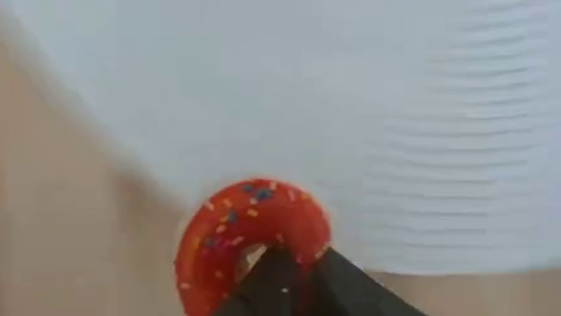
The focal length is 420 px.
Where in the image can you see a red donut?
(235, 239)

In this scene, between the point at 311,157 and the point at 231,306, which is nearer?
the point at 231,306

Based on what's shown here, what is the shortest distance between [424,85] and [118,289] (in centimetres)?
12.9

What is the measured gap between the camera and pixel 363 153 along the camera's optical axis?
148 millimetres

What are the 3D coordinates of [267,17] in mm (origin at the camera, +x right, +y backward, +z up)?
(-5, -146, 47)

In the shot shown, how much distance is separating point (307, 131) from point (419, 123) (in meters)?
0.040

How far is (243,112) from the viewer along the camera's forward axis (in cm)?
14.4

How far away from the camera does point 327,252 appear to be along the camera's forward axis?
0.098 meters

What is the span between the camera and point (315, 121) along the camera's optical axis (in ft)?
0.481

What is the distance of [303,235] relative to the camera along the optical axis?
0.106 metres

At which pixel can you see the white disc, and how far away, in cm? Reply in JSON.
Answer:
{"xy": [389, 95], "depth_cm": 15.0}

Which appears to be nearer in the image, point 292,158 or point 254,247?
point 254,247

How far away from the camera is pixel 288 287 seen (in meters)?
0.077

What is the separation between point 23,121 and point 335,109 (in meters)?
0.107

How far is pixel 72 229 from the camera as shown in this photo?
0.462 ft

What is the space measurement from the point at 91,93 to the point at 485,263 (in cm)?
15.1

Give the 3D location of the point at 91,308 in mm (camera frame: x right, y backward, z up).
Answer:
(-67, -140, -53)

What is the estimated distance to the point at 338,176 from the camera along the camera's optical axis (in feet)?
0.482
